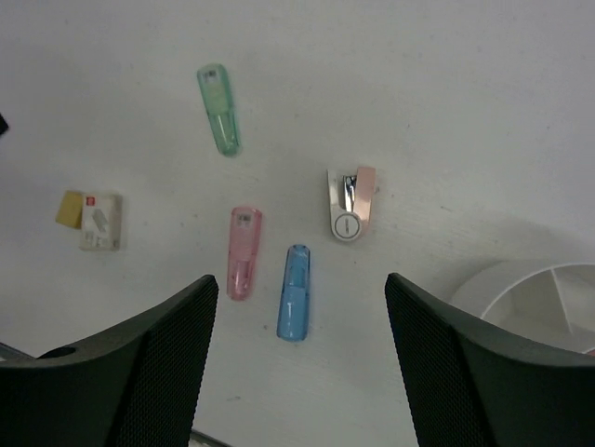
To push the round white organizer at (540, 300) off the farther of the photo's left and right edges, which side of it do I poke, right or left?
Answer:
Right
Say the round white organizer at (540, 300) is blown leftward. Does it drift toward the middle or the edge of the image?
Answer:
The middle
